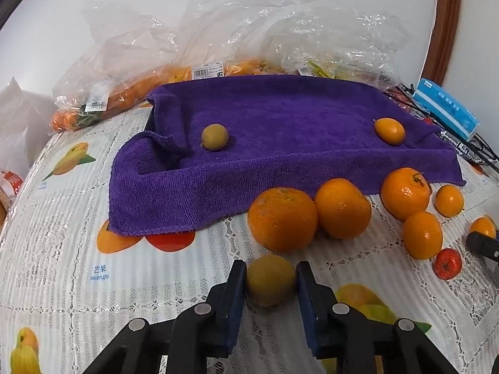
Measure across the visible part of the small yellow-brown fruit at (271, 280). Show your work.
Real span ≈ 2.7 cm
Opposite edges: (267, 254), (275, 306)
Span in pixels = √((275 − 267)² + (306 − 254)²) = 53 px
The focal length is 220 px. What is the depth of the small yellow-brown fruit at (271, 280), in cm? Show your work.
Distance = focal length × real span ÷ span in pixels = 220 × 2.7 ÷ 53 = 11.2 cm
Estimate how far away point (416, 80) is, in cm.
50.5
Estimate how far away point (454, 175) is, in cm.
21.3
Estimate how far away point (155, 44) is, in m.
0.185
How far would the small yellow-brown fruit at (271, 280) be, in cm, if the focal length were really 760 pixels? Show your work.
Distance = focal length × real span ÷ span in pixels = 760 × 2.7 ÷ 53 = 38.7 cm
